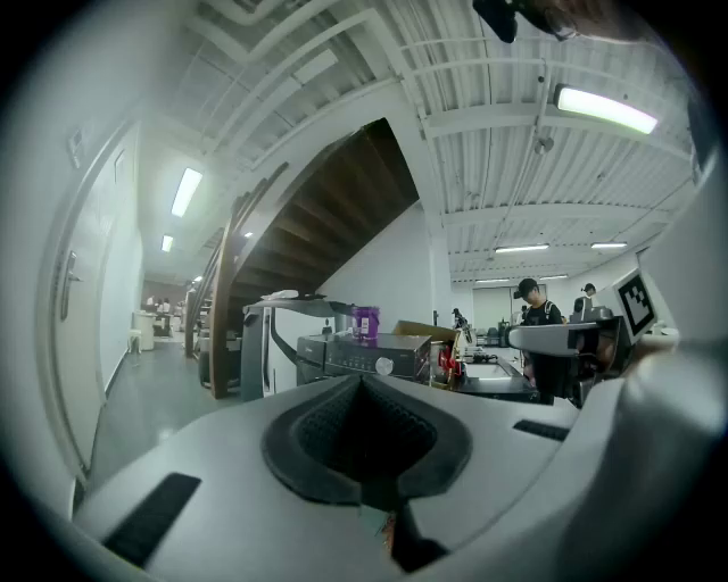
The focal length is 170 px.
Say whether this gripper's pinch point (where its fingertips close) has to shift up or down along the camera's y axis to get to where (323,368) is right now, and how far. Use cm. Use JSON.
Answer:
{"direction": "down", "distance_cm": 28.4}

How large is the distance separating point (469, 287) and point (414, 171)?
4.272 m

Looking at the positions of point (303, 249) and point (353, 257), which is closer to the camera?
point (303, 249)

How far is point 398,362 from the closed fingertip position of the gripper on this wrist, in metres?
0.508

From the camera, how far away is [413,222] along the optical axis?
2111 millimetres

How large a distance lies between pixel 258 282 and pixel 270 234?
25.25 inches

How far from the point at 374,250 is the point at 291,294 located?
1.328 metres

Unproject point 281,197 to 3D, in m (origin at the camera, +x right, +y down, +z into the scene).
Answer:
(-0.708, -0.859, 1.365)

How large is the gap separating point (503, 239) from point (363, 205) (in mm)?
3206

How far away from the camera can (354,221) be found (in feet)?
6.398

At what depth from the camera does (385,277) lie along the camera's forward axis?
2.144 meters

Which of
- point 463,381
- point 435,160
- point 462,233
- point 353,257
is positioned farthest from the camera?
point 462,233

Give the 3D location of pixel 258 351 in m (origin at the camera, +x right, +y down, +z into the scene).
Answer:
(-0.709, 0.425, 1.073)

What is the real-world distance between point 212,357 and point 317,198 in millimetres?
1954

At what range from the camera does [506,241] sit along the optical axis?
3009mm

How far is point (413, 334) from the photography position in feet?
4.713

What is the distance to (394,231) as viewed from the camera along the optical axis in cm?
219.1

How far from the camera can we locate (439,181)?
181.3 centimetres

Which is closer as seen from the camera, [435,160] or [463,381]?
[463,381]

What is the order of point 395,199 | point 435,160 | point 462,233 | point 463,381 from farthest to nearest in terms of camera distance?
point 462,233 → point 395,199 → point 435,160 → point 463,381

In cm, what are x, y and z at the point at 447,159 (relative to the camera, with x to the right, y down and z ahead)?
(95.5, -143.9, 147.4)

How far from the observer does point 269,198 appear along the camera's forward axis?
62.06 inches

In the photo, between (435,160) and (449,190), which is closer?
(435,160)

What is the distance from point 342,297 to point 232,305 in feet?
4.732

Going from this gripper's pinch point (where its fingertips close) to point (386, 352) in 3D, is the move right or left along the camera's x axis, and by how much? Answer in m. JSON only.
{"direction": "right", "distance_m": 0.087}

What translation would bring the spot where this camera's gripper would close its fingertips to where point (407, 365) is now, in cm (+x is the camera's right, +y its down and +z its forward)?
(15.6, 19.9, 43.8)

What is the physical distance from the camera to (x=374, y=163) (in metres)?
1.414
